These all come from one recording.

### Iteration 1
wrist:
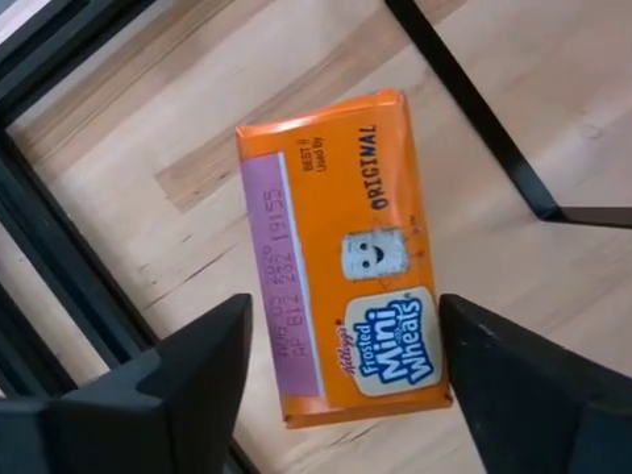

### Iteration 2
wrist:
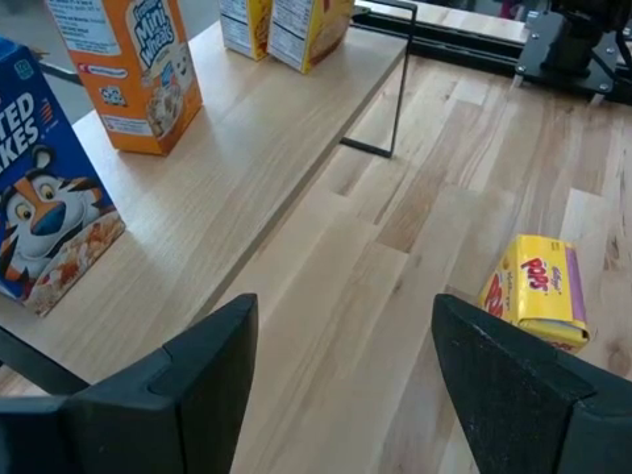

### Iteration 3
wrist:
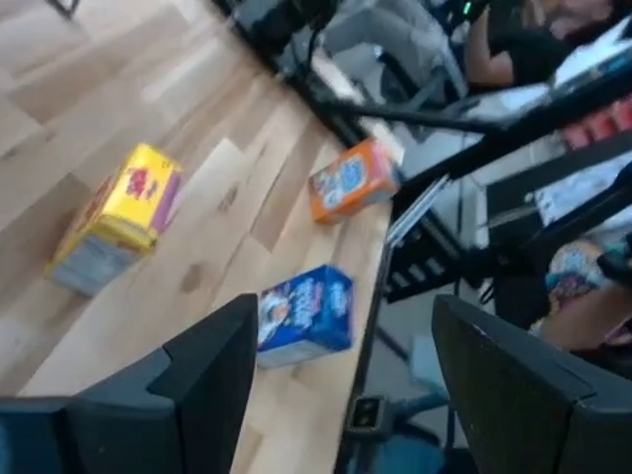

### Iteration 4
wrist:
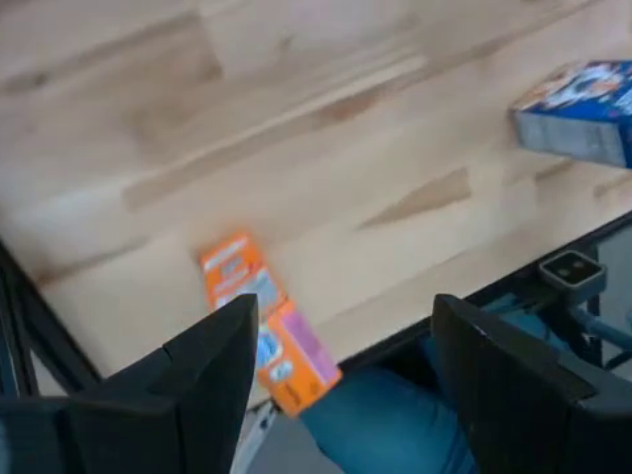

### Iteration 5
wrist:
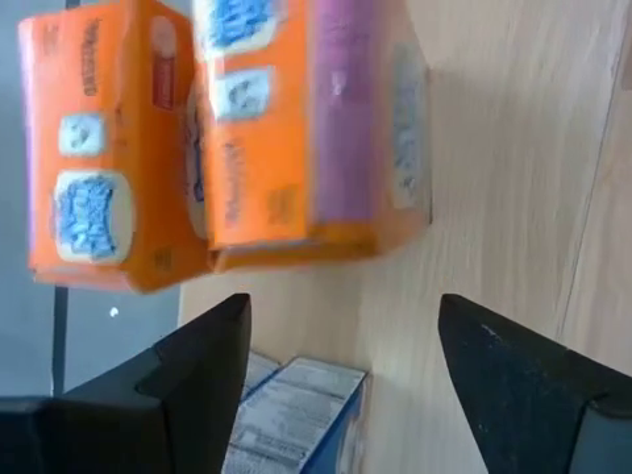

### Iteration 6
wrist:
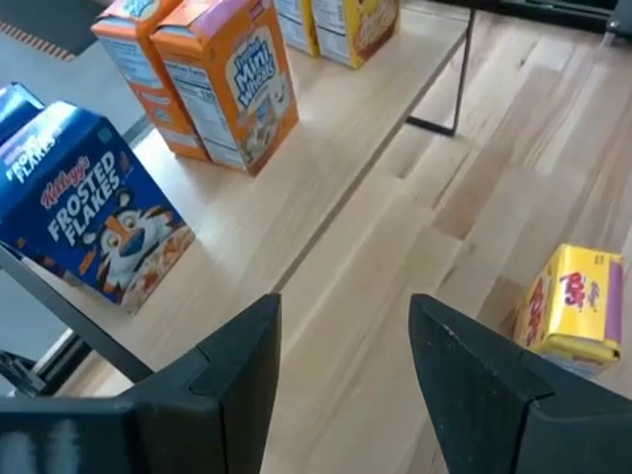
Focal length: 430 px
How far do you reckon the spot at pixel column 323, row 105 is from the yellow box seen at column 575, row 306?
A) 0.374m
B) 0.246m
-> B
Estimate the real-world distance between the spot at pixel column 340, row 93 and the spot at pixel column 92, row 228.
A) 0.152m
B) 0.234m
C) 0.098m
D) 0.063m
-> B
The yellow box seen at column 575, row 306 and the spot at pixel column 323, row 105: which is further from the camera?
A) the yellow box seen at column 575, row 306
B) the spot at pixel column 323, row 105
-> B
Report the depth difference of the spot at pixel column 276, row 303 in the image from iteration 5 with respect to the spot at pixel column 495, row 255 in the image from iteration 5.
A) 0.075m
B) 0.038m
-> B
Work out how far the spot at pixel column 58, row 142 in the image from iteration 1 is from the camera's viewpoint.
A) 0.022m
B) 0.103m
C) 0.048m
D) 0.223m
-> D
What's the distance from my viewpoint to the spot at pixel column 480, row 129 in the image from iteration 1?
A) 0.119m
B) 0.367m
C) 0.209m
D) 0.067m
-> C
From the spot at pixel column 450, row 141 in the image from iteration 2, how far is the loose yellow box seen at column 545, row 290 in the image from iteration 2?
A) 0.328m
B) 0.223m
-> A
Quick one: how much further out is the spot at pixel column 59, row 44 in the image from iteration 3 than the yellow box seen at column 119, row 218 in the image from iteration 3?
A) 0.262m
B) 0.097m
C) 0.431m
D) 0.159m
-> D
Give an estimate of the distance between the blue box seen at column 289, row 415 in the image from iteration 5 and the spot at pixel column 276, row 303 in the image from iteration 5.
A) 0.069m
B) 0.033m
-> A
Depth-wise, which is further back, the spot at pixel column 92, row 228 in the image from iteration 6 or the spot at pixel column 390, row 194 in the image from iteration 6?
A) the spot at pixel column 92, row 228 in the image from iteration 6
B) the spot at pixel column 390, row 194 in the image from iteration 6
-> B
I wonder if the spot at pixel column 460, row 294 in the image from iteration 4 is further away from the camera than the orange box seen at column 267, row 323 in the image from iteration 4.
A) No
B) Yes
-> B
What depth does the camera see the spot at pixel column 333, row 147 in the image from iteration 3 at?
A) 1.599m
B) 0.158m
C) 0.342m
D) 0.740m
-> D
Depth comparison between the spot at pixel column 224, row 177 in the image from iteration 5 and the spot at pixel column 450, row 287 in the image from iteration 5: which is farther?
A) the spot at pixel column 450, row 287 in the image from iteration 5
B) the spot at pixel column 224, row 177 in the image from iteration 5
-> A
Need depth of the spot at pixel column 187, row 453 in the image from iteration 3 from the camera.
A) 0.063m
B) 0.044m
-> A
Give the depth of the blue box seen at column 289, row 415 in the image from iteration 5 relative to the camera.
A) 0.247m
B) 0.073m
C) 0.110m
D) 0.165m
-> D
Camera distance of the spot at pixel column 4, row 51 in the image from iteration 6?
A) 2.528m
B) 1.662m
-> A
